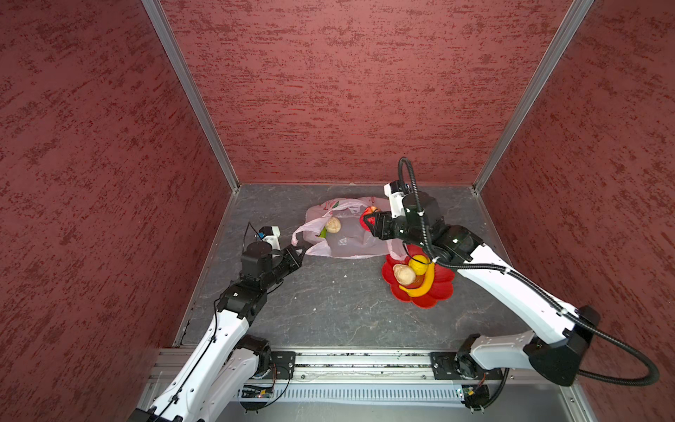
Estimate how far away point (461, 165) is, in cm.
118.3
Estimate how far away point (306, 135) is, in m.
1.054
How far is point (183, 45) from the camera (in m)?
0.806
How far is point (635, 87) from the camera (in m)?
0.595
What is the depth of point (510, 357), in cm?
53.9
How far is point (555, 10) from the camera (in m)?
0.739
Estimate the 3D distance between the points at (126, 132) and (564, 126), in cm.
124.8
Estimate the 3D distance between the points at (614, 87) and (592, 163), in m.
0.190
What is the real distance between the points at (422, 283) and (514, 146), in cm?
66.7
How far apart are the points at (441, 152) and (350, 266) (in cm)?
63.6
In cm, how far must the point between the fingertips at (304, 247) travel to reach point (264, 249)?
20.2
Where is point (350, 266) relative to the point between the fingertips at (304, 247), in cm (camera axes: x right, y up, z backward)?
14.4, -10.0, -18.6
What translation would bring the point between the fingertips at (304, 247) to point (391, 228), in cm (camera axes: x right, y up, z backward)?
23.9, 7.0, 15.3
